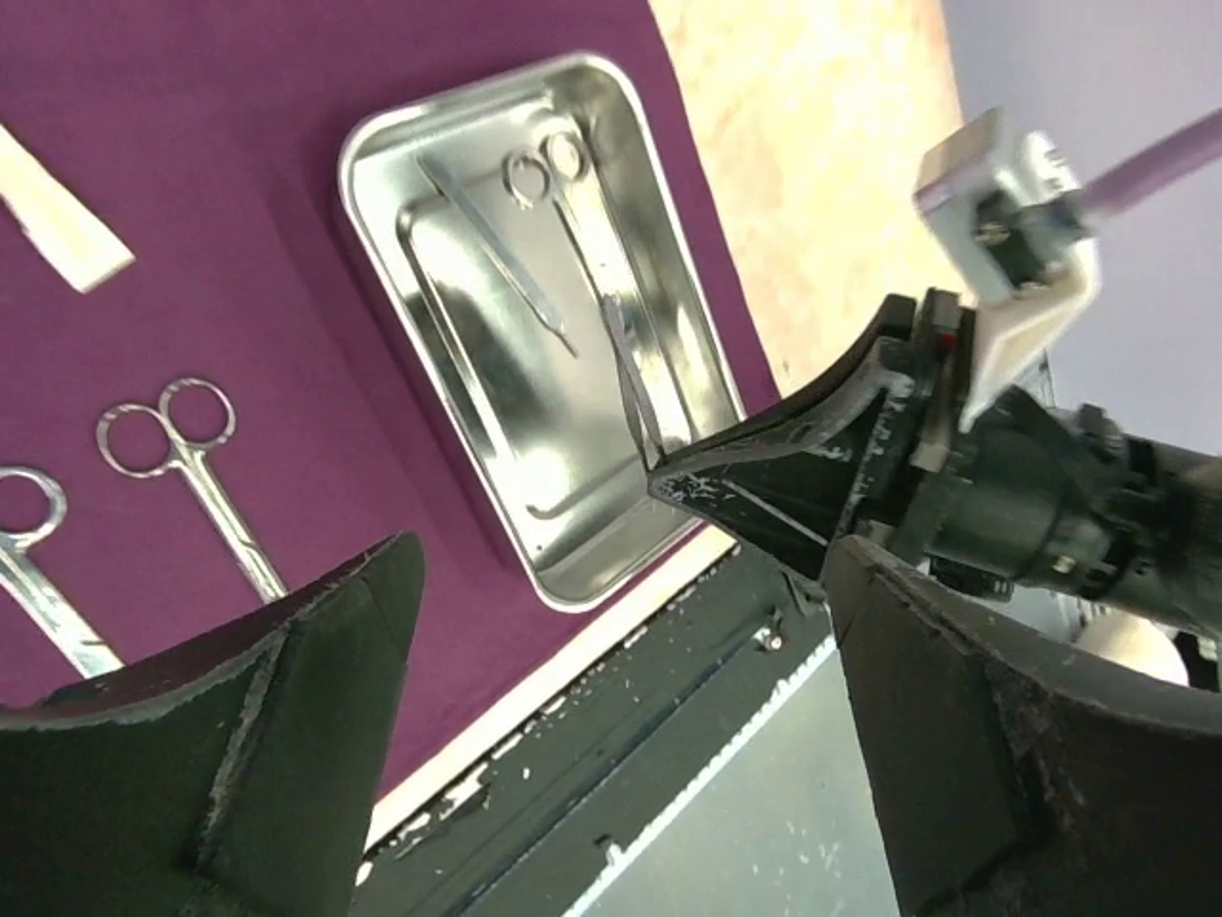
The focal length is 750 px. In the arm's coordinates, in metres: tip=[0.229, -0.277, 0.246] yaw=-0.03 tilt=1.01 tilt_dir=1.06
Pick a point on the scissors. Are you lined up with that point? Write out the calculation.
Scissors: at (188, 453)
Where the gripper would land if lowered straight down: (336, 494)
Error right in the image ~ -0.059 m
Error up in the image ~ 0.019 m
Image right, in the arm's axes = (cos(yaw), sin(yaw)) = (cos(-0.03), sin(-0.03)) = (1.000, -0.030)
Image up, in the arm's axes = (-sin(yaw), cos(yaw)) = (0.030, 1.000)
Move = error right * image right + error up * image up = -0.059 * (1.000, -0.030) + 0.019 * (0.030, 1.000) = (-0.058, 0.021) m
Goal = tip + move = (0.229, -0.277) + (-0.058, 0.021) = (0.171, -0.256) m
Length of the move = sqrt((-0.058)**2 + 0.021**2) = 0.062 m
Lined up (within 0.02 m)? 0.062 >= 0.02, so no
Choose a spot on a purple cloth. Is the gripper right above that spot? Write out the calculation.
Purple cloth: at (193, 119)
Where the gripper would land if lowered straight down: (336, 494)
Error right in the image ~ -0.056 m
Error up in the image ~ 0.150 m
Image right, in the arm's axes = (cos(yaw), sin(yaw)) = (cos(-0.03), sin(-0.03)) = (1.000, -0.030)
Image up, in the arm's axes = (-sin(yaw), cos(yaw)) = (0.030, 1.000)
Move = error right * image right + error up * image up = -0.056 * (1.000, -0.030) + 0.150 * (0.030, 1.000) = (-0.052, 0.152) m
Goal = tip + move = (0.229, -0.277) + (-0.052, 0.152) = (0.177, -0.125) m
Length of the move = sqrt((-0.052)**2 + 0.152**2) = 0.161 m
Lined up (within 0.02 m)? 0.161 >= 0.02, so no
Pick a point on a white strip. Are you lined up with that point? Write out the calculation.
White strip: at (69, 237)
Where the gripper would land if lowered straight down: (336, 494)
Error right in the image ~ -0.096 m
Error up in the image ~ 0.098 m
Image right, in the arm's axes = (cos(yaw), sin(yaw)) = (cos(-0.03), sin(-0.03)) = (1.000, -0.030)
Image up, in the arm's axes = (-sin(yaw), cos(yaw)) = (0.030, 1.000)
Move = error right * image right + error up * image up = -0.096 * (1.000, -0.030) + 0.098 * (0.030, 1.000) = (-0.093, 0.101) m
Goal = tip + move = (0.229, -0.277) + (-0.093, 0.101) = (0.136, -0.176) m
Length of the move = sqrt((-0.093)**2 + 0.101**2) = 0.137 m
Lined up (within 0.02 m)? 0.137 >= 0.02, so no
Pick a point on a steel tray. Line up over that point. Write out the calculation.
Steel tray: at (506, 199)
Where the gripper would land if lowered straight down: (336, 494)
Error right in the image ~ 0.083 m
Error up in the image ~ 0.145 m
Image right, in the arm's axes = (cos(yaw), sin(yaw)) = (cos(-0.03), sin(-0.03)) = (1.000, -0.030)
Image up, in the arm's axes = (-sin(yaw), cos(yaw)) = (0.030, 1.000)
Move = error right * image right + error up * image up = 0.083 * (1.000, -0.030) + 0.145 * (0.030, 1.000) = (0.087, 0.143) m
Goal = tip + move = (0.229, -0.277) + (0.087, 0.143) = (0.316, -0.134) m
Length of the move = sqrt(0.087**2 + 0.143**2) = 0.167 m
Lined up before the move (within 0.02 m)? 0.167 >= 0.02, so no
